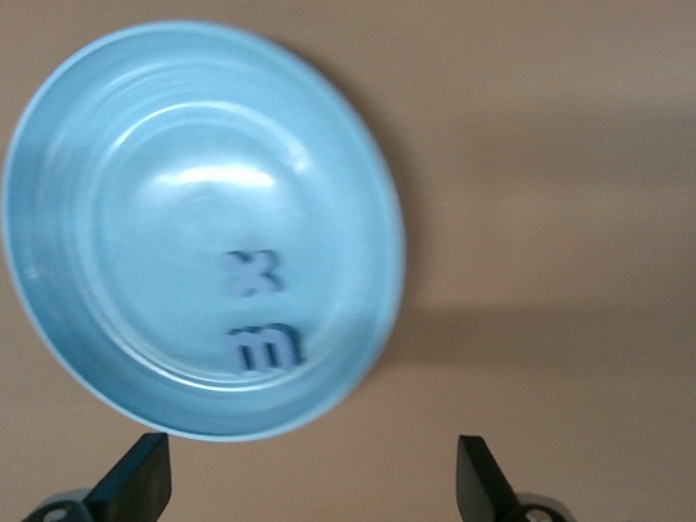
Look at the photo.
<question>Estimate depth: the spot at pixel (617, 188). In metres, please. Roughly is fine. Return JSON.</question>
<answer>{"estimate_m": 0.21}</answer>
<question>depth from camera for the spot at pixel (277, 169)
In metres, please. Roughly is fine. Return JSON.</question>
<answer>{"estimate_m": 0.23}</answer>
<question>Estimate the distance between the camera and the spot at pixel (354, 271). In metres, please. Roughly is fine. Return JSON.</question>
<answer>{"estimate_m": 0.23}</answer>
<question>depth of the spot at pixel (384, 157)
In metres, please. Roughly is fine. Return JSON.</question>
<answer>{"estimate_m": 0.23}</answer>
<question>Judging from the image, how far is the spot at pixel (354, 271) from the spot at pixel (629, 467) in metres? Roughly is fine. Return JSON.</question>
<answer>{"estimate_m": 0.17}</answer>
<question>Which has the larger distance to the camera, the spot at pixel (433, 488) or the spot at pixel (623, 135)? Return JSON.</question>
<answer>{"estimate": "spot at pixel (433, 488)"}</answer>
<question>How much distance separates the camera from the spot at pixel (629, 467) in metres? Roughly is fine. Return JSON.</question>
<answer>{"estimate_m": 0.24}</answer>
